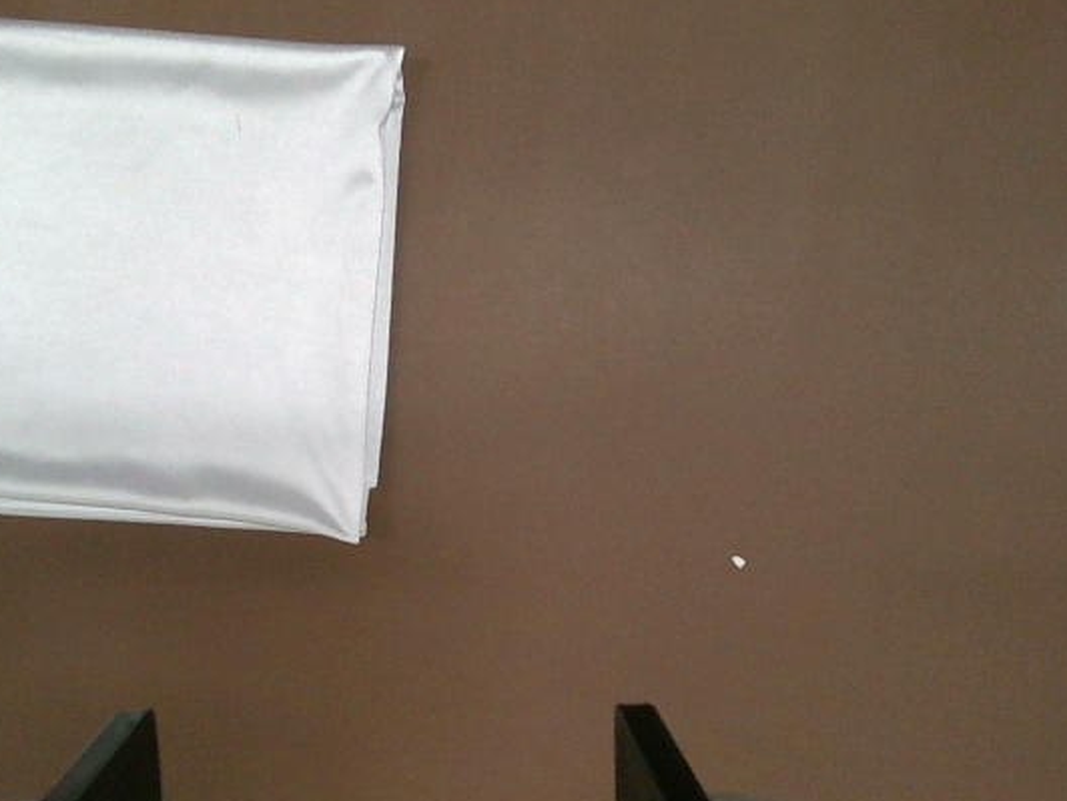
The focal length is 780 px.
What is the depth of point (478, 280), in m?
0.567
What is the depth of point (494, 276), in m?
0.567
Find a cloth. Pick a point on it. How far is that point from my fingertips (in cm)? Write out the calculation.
Where the fingertips would meet: at (388, 715), depth: about 16.4 cm
Cloth: at (95, 253), depth: about 55.9 cm
Ahead = object depth - fingertip depth = 55.9 - 16.4 = 39.5 cm
Right of the fingertips: about -23.9 cm
Down from the fingertips: about -18.9 cm
Total distance = sqrt(ahead^2 + right^2 + down^2) = sqrt(39.5^2 + (-23.9)^2 + (-18.9)^2) = 49.9 cm
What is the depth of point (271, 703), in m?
0.605
